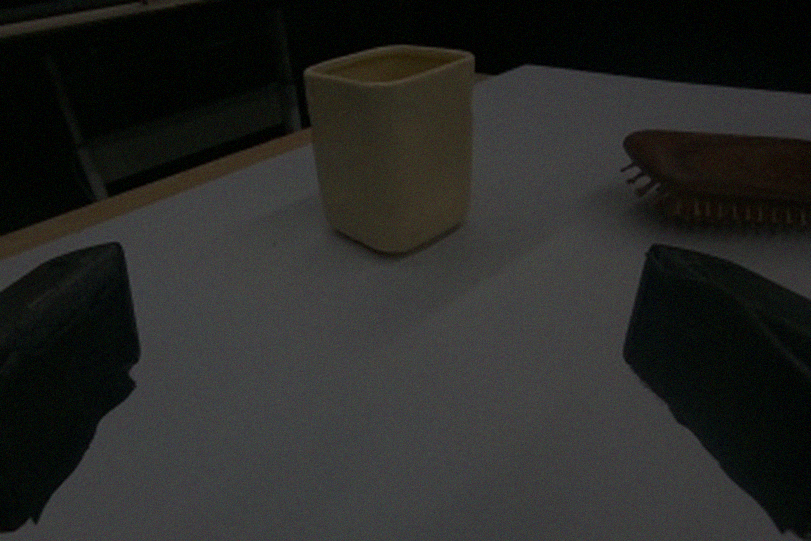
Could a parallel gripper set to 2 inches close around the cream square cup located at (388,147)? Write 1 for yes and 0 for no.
0
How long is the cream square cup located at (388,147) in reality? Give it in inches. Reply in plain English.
Judging from the image, the cream square cup located at (388,147) is about 5.5 inches long.
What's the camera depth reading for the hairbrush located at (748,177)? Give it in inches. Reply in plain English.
The depth at the hairbrush located at (748,177) is 12.2 inches.
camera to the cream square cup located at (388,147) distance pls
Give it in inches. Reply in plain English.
The estimated depth of the cream square cup located at (388,147) from the camera is 11.1 inches.
